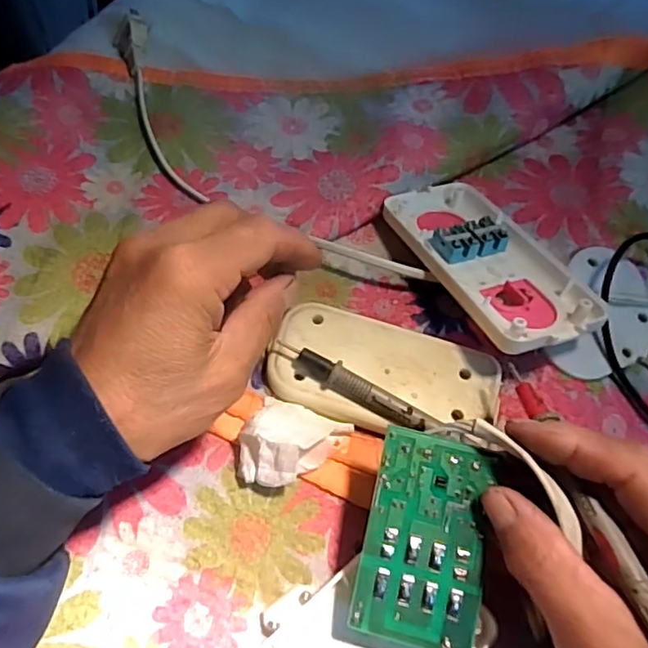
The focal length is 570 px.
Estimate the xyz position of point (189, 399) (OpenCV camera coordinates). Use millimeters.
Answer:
(-54, 30, 220)

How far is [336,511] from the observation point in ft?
0.927

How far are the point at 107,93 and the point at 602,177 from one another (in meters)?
0.321

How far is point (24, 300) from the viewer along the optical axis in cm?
28.5

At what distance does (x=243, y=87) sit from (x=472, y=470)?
29.6 cm

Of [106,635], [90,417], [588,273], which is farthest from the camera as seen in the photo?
[588,273]

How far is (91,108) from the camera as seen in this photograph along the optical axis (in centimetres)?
35.9

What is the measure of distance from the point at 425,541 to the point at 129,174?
0.266 meters

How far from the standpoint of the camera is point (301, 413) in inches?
11.34

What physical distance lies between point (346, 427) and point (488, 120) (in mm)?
219

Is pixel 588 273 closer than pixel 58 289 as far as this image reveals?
No

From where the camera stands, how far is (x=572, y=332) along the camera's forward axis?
0.286 m

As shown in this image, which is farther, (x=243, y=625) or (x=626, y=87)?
(x=626, y=87)

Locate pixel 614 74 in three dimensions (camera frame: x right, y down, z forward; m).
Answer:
(0.182, -0.160, 0.394)

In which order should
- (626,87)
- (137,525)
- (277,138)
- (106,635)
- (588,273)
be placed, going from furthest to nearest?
(626,87), (277,138), (588,273), (137,525), (106,635)

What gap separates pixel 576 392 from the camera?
1.028 ft

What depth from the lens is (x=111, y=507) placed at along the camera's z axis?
0.271 metres

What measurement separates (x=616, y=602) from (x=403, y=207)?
219mm

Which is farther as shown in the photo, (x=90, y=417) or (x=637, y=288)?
(x=637, y=288)

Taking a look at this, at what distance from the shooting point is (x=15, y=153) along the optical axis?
1.079 ft

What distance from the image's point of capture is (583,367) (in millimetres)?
318

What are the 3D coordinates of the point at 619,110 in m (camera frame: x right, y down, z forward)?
(0.190, -0.141, 0.406)

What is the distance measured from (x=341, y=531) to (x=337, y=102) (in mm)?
278
